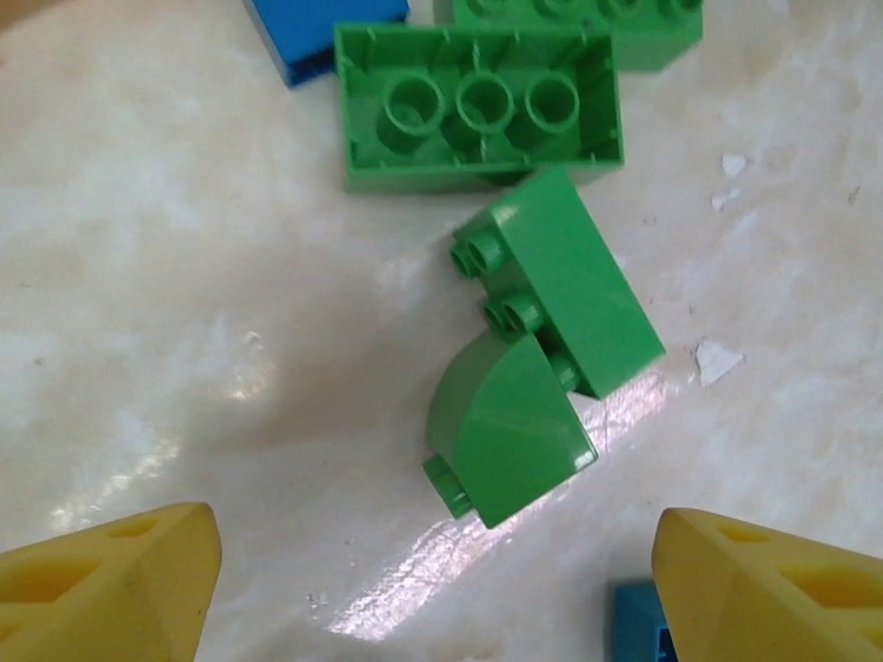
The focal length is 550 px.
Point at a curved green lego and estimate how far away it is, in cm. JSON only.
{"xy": [507, 435], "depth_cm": 11.3}
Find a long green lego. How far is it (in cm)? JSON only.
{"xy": [455, 109], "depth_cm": 12.1}
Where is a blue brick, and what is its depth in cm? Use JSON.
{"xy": [295, 28], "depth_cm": 11.8}
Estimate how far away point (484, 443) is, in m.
0.113
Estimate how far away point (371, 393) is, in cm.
13.8
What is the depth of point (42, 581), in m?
0.071
